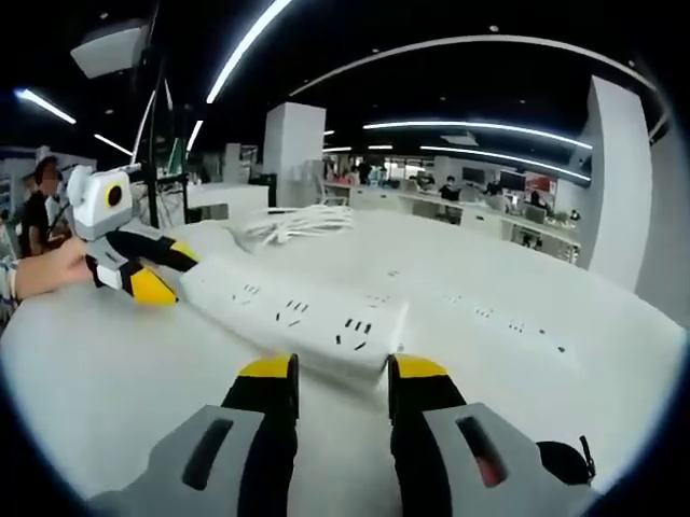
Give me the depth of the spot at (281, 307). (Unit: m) 0.16
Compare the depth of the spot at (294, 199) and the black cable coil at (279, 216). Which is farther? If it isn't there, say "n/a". n/a
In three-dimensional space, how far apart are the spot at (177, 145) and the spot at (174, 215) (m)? 0.60
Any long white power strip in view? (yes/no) yes
